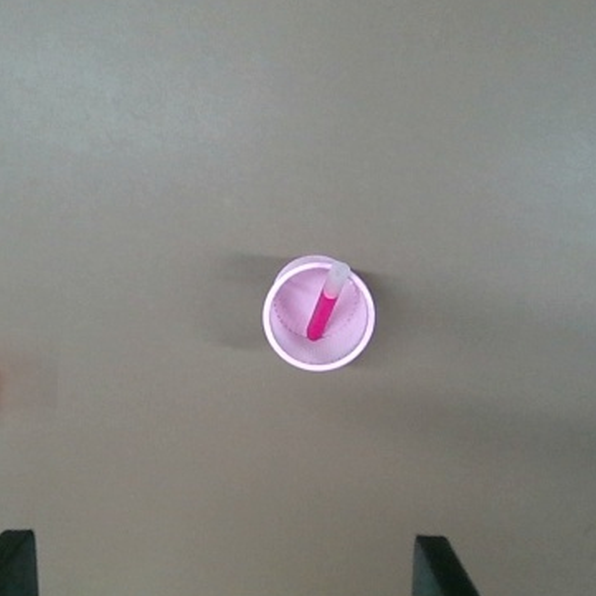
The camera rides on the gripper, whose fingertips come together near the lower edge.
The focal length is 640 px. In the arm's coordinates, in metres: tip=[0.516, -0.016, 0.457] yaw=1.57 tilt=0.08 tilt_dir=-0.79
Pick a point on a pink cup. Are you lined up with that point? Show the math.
Pink cup: at (291, 324)
Going straight down, the gripper lands at: (281, 334)
Gap right in the picture ≈ 0.009 m
Gap up in the picture ≈ 0.005 m
Picture right, in the arm's axes = (cos(yaw), sin(yaw)) = (cos(1.57), sin(1.57)) = (0.001, 1.000)
Picture up, in the arm's axes = (-sin(yaw), cos(yaw)) = (-1.000, 0.001)
Move = gap right * picture right + gap up * picture up = 0.009 * (0.001, 1.000) + 0.005 * (-1.000, 0.001) = (-0.005, 0.009) m
Goal = tip + move = (0.516, -0.016) + (-0.005, 0.009) = (0.511, -0.007) m
Length of the move = sqrt((-0.005)^2 + 0.009^2) = 0.010 m
Lined up (within 0.02 m)? 0.010 < 0.02, so yes
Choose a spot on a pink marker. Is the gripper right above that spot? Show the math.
Pink marker: at (335, 279)
Going straight down, the gripper lands at: (281, 334)
Gap right in the picture ≈ 0.047 m
Gap up in the picture ≈ 0.051 m
Picture right, in the arm's axes = (cos(yaw), sin(yaw)) = (cos(1.57), sin(1.57)) = (0.001, 1.000)
Picture up, in the arm's axes = (-sin(yaw), cos(yaw)) = (-1.000, 0.001)
Move = gap right * picture right + gap up * picture up = 0.047 * (0.001, 1.000) + 0.051 * (-1.000, 0.001) = (-0.051, 0.047) m
Goal = tip + move = (0.516, -0.016) + (-0.051, 0.047) = (0.465, 0.031) m
Length of the move = sqrt((-0.051)^2 + 0.047^2) = 0.069 m
Lined up (within 0.02 m)? 0.069 >= 0.02, so no
